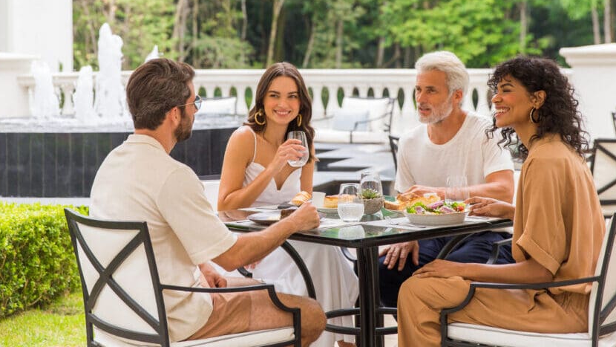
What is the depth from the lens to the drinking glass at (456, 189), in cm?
379.7
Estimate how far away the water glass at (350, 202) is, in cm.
362.5
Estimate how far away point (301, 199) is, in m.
4.115
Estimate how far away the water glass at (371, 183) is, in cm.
385.5
